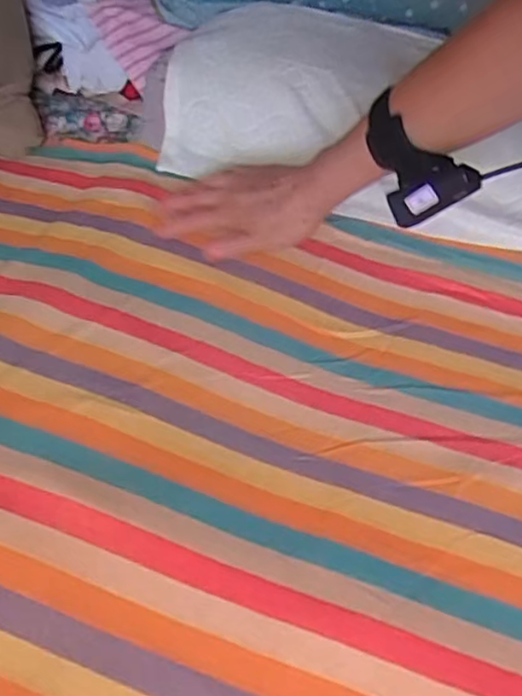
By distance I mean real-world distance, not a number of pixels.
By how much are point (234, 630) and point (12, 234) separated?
0.438 metres

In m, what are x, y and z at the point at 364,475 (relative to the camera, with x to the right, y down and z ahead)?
(0.082, 0.101, 0.526)

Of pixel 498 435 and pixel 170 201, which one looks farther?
pixel 170 201

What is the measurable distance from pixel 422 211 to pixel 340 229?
17.6cm

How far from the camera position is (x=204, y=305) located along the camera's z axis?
2.004ft

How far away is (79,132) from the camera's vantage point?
79.1 centimetres

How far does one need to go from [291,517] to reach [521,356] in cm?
28.0

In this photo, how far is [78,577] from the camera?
445 millimetres

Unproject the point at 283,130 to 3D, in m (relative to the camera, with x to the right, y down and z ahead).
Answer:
(0.024, -0.233, 0.692)

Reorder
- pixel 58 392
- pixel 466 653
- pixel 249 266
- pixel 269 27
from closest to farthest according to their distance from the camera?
1. pixel 466 653
2. pixel 58 392
3. pixel 249 266
4. pixel 269 27

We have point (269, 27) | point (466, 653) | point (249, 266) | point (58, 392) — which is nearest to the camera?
point (466, 653)

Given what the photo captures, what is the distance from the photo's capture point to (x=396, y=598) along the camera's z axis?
45.7 centimetres

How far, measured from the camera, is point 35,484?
18.78 inches

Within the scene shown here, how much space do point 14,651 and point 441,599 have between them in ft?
0.926

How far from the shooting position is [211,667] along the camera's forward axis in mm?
427

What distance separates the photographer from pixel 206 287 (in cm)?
62.0

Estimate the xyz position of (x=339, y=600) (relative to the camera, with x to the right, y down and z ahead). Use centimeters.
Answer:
(5.3, 17.1, 45.4)

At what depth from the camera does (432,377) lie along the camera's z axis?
598 mm

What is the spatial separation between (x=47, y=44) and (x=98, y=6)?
8.8 centimetres

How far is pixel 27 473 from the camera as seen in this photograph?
0.482 meters

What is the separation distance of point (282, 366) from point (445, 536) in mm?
195

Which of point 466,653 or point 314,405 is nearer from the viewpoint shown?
point 466,653

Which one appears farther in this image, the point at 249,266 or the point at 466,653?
the point at 249,266
